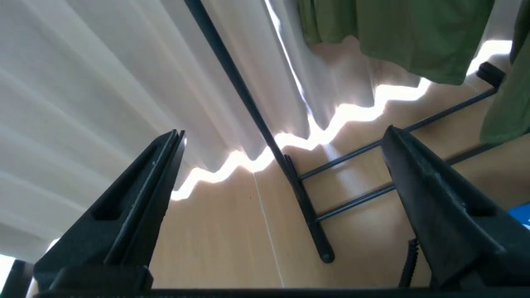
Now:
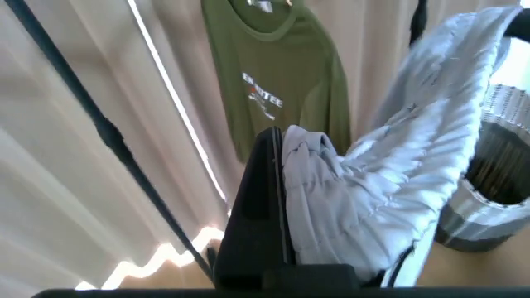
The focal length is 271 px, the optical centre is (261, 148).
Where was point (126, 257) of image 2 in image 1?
[198, 162]
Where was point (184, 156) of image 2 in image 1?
[251, 22]
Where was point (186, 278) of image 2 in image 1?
[260, 185]
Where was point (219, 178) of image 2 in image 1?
[297, 56]
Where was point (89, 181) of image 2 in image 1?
[145, 58]
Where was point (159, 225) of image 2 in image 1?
[228, 124]
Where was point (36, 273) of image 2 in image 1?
[115, 170]
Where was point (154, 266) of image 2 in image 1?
[227, 172]
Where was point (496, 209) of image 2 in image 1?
out of view
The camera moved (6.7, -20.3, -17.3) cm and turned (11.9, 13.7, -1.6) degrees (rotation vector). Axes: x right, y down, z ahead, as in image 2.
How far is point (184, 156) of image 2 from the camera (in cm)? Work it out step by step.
Match in image 1: (251, 22)
Lens distortion: small
Corrected for the turn = (251, 22) rotated by (-11.9, -13.7, 1.6) degrees = (190, 81)
Shift in y = 81 − 156 = -75 px
Pixels from centre = 81 − 148 = -67 px
Depth = (focal length × move down − pixels from centre × move ahead) ÷ shift = (271 × (-20.3) − (-67) × (-17.3)) ÷ (-75) = (-5501.3 − 1159.1) ÷ (-75) = -6660.4 ÷ (-75) = 88.8 cm
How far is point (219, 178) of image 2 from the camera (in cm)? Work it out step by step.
Match in image 1: (297, 56)
Lens distortion: small
Corrected for the turn = (297, 56) rotated by (-11.9, -13.7, 1.6) degrees = (233, 116)
Shift in y = 116 − 178 = -62 px
Pixels from centre = 116 − 148 = -32 px
Depth = (focal length × move down − pixels from centre × move ahead) ÷ shift = (271 × (-20.3) − (-32) × (-17.3)) ÷ (-62) = (-5501.3 − 553.6) ÷ (-62) = -6054.9 ÷ (-62) = 97.7 cm
